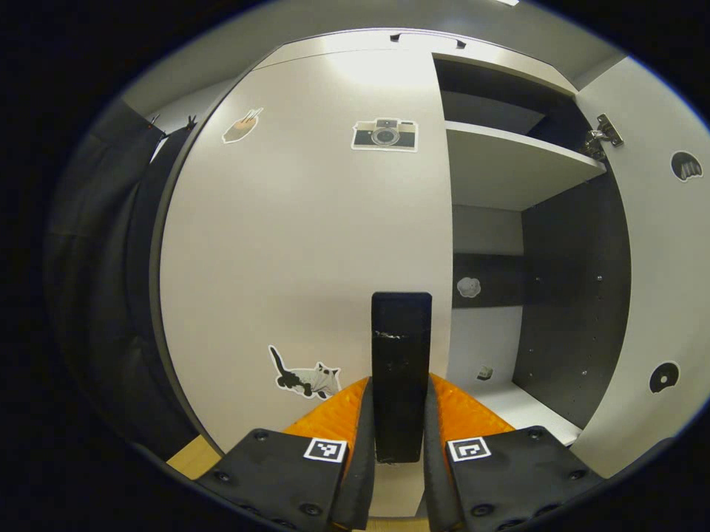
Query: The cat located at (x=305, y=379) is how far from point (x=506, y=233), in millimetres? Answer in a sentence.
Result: Taking depth into account, point (x=506, y=233) and the cat located at (x=305, y=379) are 470 mm apart.
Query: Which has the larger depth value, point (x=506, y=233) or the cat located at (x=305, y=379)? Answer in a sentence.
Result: Seen from the camera, of point (x=506, y=233) and the cat located at (x=305, y=379) the further one is point (x=506, y=233).
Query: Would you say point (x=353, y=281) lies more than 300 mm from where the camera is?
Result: no
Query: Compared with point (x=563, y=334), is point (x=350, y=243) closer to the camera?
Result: yes
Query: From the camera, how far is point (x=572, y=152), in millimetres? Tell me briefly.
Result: The photo places point (x=572, y=152) at a depth of 178 mm.
